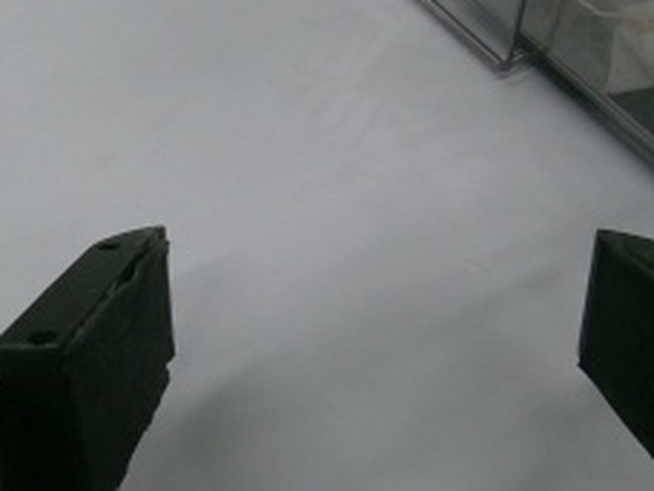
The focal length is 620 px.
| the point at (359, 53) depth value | 16.4 cm |
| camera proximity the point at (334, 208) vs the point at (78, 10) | the point at (334, 208) |
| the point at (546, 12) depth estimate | 14.1 cm |
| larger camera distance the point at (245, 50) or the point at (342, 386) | the point at (245, 50) |
